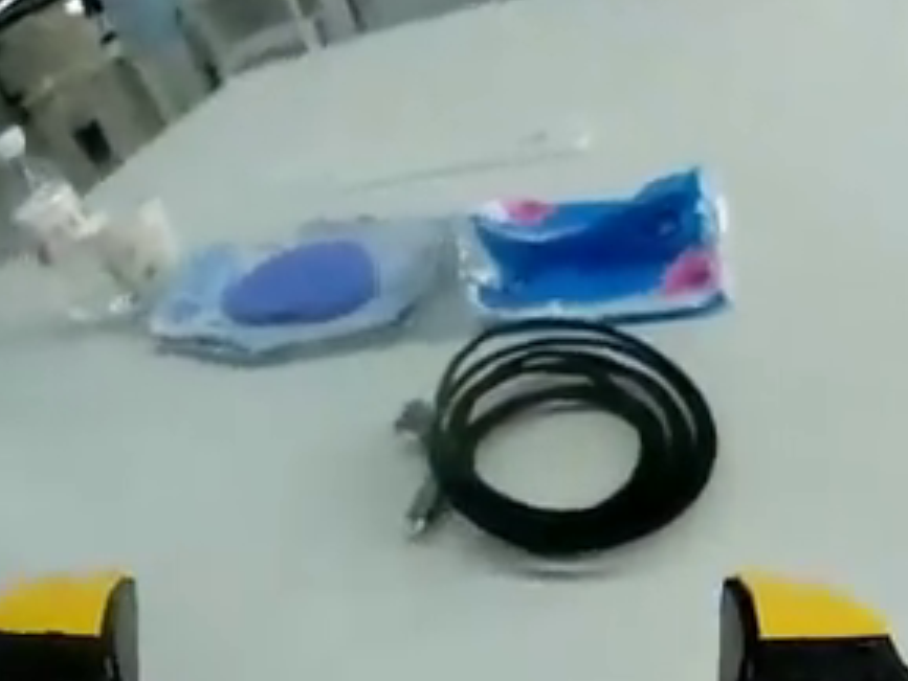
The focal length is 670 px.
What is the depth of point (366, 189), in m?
0.539
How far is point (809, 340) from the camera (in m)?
0.254
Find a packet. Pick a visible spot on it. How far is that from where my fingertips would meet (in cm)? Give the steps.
Where the fingertips would meet: pixel (472, 557), depth ≈ 12.8 cm
Packet: pixel (598, 246), depth ≈ 33.7 cm
Ahead = object depth − fingertip depth = 33.7 − 12.8 = 20.9 cm
Right of the fingertips ≈ 8.3 cm
Down from the fingertips ≈ -7.6 cm
Straight-line distance = √(ahead² + right² + down²) = √(20.9² + 8.3² + (-7.6)²) = 23.7 cm
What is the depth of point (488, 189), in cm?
46.6
